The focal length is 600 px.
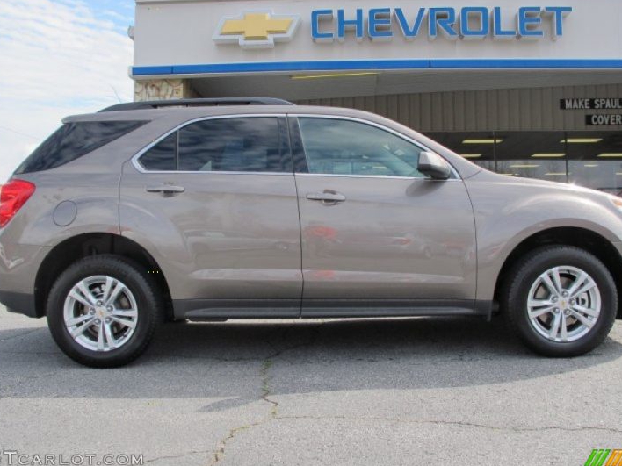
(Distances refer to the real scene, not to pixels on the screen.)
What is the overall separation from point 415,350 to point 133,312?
7.04 feet

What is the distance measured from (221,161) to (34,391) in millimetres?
1960

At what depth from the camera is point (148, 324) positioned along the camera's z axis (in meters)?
4.22

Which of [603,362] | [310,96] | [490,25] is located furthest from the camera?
[310,96]

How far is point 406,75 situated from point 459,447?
10588 mm

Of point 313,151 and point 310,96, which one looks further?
point 310,96

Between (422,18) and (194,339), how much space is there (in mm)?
8609

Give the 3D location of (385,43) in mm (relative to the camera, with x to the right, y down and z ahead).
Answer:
(1449, -3702, 11592)

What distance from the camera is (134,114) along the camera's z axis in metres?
4.55

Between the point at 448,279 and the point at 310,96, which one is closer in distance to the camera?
the point at 448,279

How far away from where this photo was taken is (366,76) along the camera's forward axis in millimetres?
12509

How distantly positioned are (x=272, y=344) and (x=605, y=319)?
8.39ft

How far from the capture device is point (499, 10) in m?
11.4

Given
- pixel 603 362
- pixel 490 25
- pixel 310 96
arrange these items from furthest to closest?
pixel 310 96 > pixel 490 25 > pixel 603 362

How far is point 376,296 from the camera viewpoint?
13.8 ft

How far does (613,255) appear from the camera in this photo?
440 cm

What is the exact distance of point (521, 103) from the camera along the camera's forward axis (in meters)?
14.8

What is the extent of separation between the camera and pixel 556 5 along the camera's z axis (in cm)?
1150

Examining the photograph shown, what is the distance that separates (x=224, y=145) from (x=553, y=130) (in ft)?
41.5

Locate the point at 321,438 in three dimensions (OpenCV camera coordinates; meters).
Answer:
(0.06, 1.03, 3.01)

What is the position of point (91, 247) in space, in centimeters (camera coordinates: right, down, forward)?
(-165, 11, 454)

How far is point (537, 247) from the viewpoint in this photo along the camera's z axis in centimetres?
440

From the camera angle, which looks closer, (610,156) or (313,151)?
(313,151)
